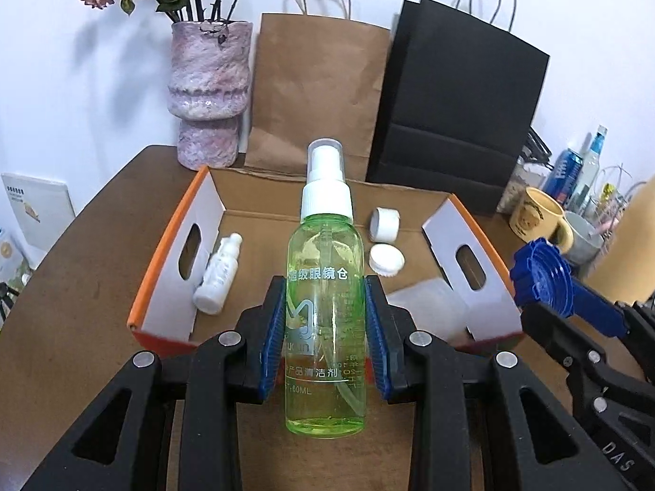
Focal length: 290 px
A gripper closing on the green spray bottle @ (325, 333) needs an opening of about 3cm.
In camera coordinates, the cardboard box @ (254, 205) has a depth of 36cm.
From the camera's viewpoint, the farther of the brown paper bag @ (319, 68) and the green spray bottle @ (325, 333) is the brown paper bag.
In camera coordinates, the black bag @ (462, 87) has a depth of 37cm.
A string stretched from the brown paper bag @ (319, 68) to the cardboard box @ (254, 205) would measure 23cm.
